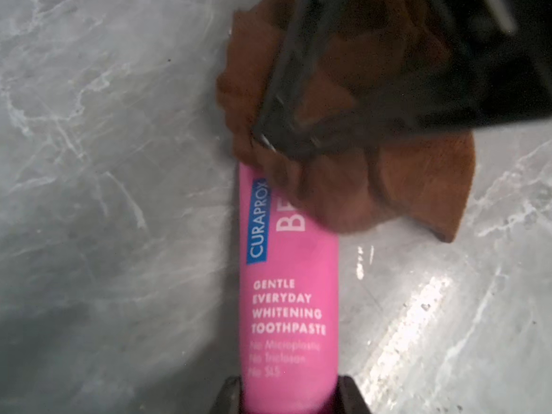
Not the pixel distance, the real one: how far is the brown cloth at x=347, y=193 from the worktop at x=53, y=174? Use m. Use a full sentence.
The real-world distance between the brown cloth at x=347, y=193 and the worktop at x=53, y=174 is approximately 0.115 meters.
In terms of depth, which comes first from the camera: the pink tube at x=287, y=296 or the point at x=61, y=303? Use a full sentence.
Of the pink tube at x=287, y=296 and the point at x=61, y=303, nearest the camera position is the pink tube at x=287, y=296.
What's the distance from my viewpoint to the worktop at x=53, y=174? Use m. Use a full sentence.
Seen from the camera, the worktop at x=53, y=174 lies at a depth of 0.132 meters.
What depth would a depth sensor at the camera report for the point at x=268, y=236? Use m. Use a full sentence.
The distance from the camera to the point at x=268, y=236 comes out to 0.104 meters.
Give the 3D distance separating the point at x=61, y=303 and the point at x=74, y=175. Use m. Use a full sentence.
A string stretched from the point at x=61, y=303 to the point at x=74, y=175 would measure 0.046 meters.
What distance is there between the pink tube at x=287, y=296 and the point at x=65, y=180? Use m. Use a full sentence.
The straight-line distance between the pink tube at x=287, y=296 and the point at x=65, y=180 is 0.100 meters.
